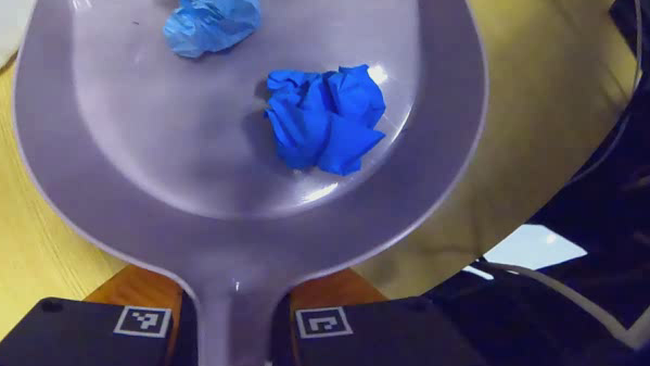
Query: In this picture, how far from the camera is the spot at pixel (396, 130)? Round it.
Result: about 0.15 m
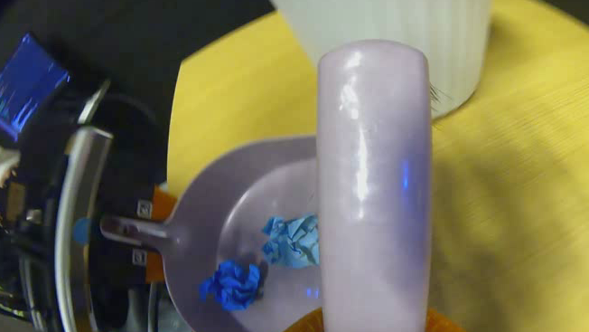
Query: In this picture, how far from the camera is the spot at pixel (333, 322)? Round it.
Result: about 0.09 m
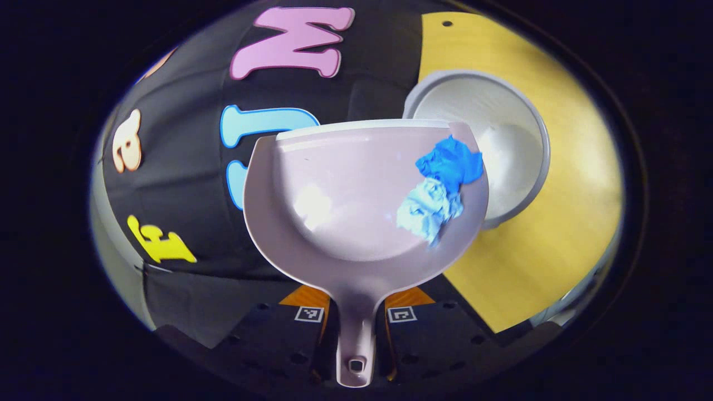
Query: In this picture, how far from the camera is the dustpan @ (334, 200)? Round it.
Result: about 0.15 m
